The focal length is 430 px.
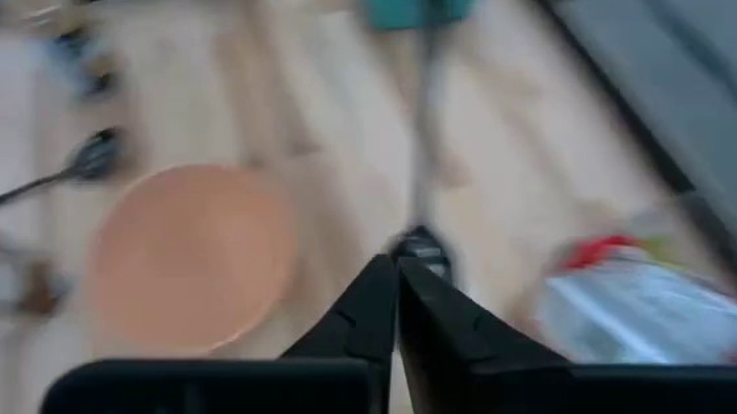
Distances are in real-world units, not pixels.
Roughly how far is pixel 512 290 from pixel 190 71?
1.334 ft

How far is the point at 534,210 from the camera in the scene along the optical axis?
16.87 inches

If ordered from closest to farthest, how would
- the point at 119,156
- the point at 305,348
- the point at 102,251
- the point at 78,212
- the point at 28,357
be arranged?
1. the point at 305,348
2. the point at 102,251
3. the point at 28,357
4. the point at 78,212
5. the point at 119,156

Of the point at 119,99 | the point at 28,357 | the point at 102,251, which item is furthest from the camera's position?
the point at 119,99

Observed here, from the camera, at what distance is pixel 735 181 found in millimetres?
1543

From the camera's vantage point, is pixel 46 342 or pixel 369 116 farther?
pixel 369 116

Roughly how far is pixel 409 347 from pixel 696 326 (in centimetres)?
27.7

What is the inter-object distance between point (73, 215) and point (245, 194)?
18.0cm

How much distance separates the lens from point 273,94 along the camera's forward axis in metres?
0.464

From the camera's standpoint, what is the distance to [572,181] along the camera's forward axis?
1.464ft

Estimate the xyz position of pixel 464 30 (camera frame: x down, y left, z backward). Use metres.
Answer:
(-0.217, -0.118, -0.527)

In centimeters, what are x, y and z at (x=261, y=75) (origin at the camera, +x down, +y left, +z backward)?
(-14.7, 12.0, -47.5)

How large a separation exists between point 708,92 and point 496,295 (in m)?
1.889

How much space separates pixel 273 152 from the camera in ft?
1.422

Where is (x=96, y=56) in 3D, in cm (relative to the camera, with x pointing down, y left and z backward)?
(-14.8, 26.6, -40.6)

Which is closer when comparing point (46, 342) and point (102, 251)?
point (102, 251)

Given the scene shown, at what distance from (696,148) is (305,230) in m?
1.756

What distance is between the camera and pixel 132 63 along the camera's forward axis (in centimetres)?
46.8

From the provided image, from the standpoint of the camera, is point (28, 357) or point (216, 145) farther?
point (216, 145)

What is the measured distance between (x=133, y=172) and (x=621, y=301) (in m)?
0.430

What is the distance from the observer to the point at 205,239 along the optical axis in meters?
0.371

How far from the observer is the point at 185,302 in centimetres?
35.0

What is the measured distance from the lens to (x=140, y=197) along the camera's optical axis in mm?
330
